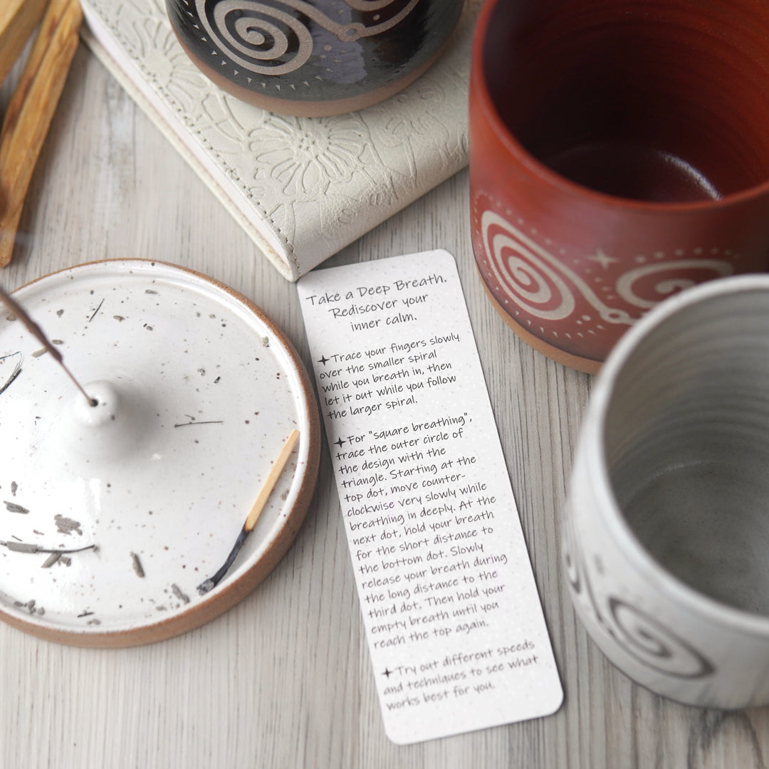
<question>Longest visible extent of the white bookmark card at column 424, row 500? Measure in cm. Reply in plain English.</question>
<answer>Around 14.2 cm long.</answer>
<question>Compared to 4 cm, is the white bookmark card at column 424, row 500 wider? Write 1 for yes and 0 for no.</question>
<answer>1</answer>
